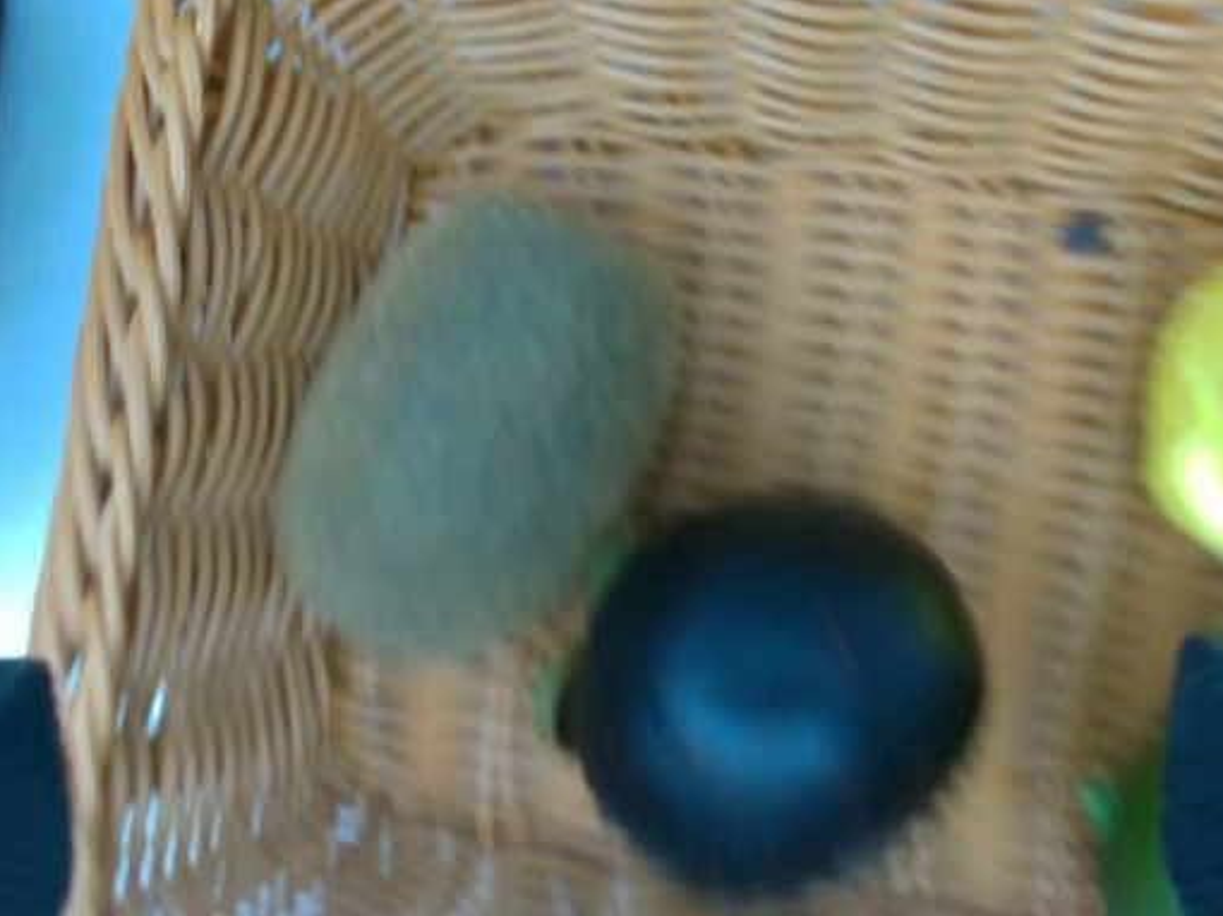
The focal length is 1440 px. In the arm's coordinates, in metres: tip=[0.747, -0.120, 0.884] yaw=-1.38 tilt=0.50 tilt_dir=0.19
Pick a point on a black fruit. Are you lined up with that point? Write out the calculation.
Black fruit: pixel (775, 689)
Spot straight below the gripper: (602, 627)
Offset right in the picture ~ 0.024 m
Offset up in the picture ~ -0.008 m
Picture right, in the arm's axes = (cos(yaw), sin(yaw)) = (cos(-1.38), sin(-1.38)) = (0.190, -0.982)
Picture up, in the arm's axes = (-sin(yaw), cos(yaw)) = (0.982, 0.190)
Move = offset right * picture right + offset up * picture up = 0.024 * (0.190, -0.982) + (-0.008) * (0.982, 0.190) = (-0.003, -0.025) m
Goal = tip + move = (0.747, -0.120) + (-0.003, -0.025) = (0.744, -0.145) m
Length of the move = sqrt((-0.003)**2 + (-0.025)**2) = 0.025 m
Lined up (within 0.02 m)? 0.025 >= 0.02, so no
